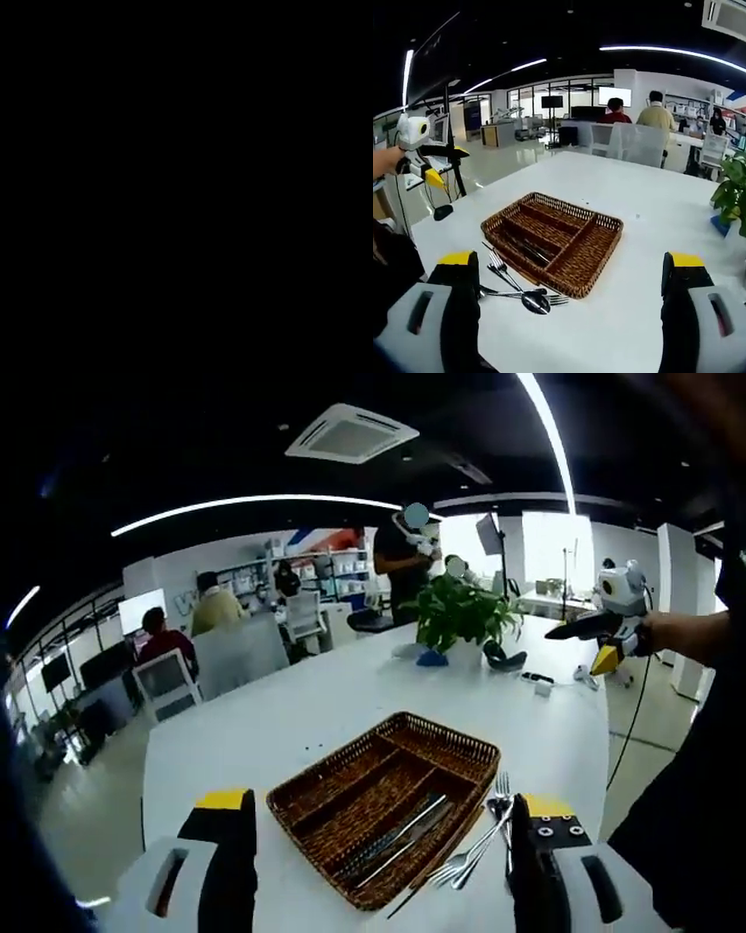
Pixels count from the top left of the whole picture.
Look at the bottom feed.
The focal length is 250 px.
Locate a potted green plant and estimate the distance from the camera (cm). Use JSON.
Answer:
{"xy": [461, 612], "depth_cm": 71.3}

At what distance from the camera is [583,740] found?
1.403ft

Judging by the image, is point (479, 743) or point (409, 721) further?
point (409, 721)

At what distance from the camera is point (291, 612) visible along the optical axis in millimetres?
2724

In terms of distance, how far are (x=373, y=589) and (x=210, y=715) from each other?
17.112ft

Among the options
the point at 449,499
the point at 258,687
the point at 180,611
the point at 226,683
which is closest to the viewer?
the point at 258,687

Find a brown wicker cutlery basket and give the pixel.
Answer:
(350, 784)

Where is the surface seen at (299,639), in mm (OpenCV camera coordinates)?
(-1098, -452, 2903)

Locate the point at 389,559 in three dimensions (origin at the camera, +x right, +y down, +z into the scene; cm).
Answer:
(1.0, -76.3, 147.9)

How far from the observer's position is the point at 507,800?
0.34 metres

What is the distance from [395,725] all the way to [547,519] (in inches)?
220.87

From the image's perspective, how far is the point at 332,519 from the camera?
15.646 ft

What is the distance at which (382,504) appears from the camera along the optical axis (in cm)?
404.3

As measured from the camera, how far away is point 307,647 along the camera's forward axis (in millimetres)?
3595

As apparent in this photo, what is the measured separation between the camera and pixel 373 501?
388.3cm

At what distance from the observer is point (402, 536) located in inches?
54.64

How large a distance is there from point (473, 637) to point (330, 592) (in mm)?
3656

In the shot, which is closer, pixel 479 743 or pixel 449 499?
pixel 479 743

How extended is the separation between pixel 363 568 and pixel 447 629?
5564mm

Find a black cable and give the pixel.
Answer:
(631, 724)
